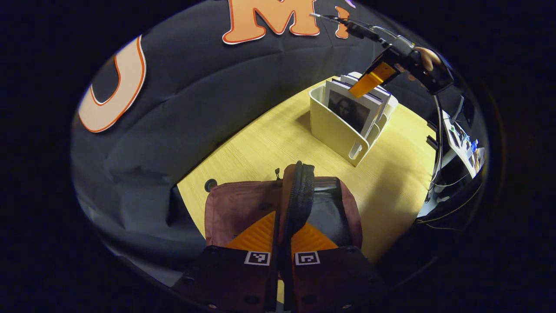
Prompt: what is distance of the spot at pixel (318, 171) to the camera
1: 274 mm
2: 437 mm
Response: 2

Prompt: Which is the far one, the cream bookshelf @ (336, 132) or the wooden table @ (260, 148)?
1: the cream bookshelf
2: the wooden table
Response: 2

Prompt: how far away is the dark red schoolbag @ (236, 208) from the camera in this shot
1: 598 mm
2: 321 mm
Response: 2

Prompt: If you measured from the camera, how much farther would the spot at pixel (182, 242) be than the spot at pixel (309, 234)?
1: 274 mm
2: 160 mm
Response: 1

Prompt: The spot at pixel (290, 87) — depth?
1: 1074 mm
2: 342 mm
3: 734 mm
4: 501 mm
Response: 4

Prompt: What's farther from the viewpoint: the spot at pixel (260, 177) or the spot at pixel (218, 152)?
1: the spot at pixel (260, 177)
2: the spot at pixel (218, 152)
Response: 2

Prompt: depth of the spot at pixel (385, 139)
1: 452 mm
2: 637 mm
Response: 1

